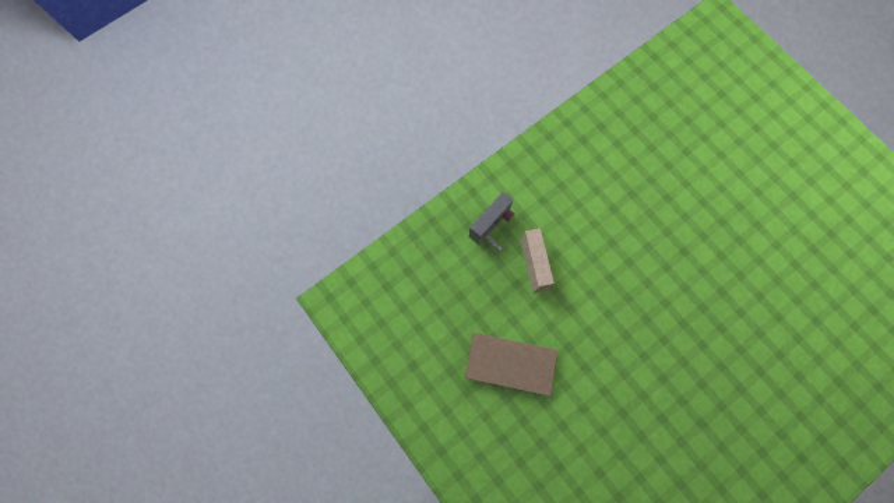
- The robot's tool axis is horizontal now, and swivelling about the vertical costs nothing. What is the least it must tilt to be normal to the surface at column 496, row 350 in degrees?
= 90
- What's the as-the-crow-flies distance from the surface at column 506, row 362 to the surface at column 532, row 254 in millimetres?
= 177
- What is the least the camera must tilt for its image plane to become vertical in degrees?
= 76
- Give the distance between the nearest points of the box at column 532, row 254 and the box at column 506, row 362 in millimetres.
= 87
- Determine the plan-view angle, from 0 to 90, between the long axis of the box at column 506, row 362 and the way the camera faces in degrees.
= 76
